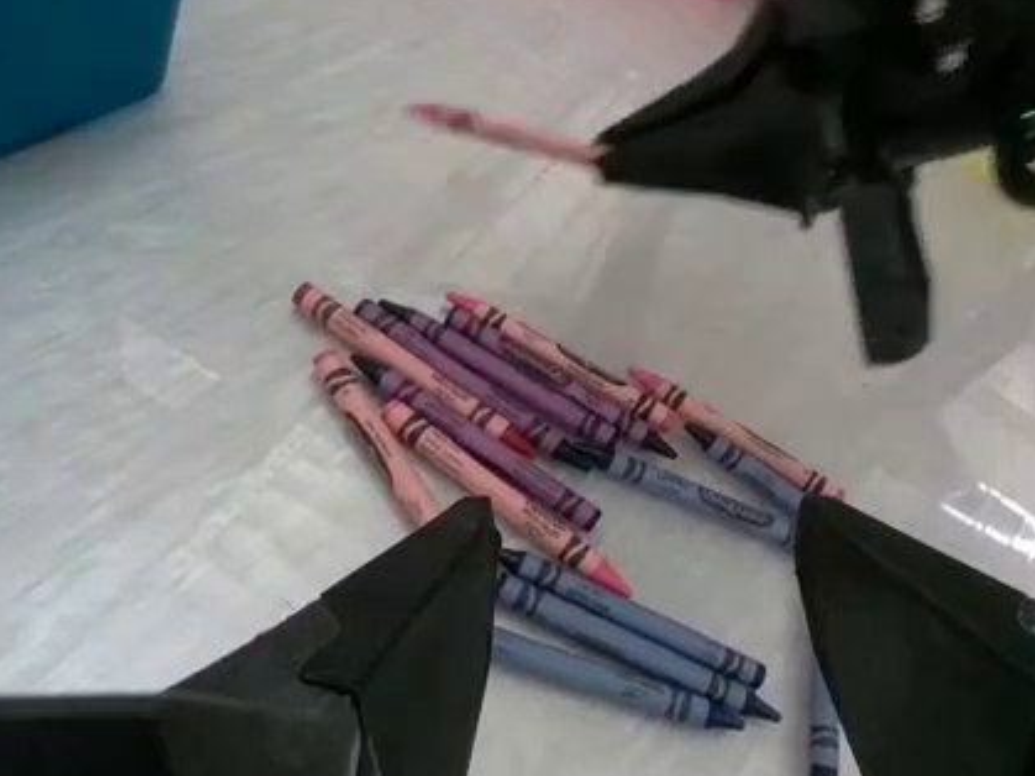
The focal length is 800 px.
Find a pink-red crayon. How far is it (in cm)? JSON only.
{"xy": [413, 428], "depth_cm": 23.3}
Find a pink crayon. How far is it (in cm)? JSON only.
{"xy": [700, 413], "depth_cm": 28.9}
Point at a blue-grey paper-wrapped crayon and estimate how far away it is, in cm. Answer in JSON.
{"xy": [524, 653], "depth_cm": 20.8}
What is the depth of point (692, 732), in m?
0.221
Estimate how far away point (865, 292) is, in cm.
23.3
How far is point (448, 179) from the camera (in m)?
0.323
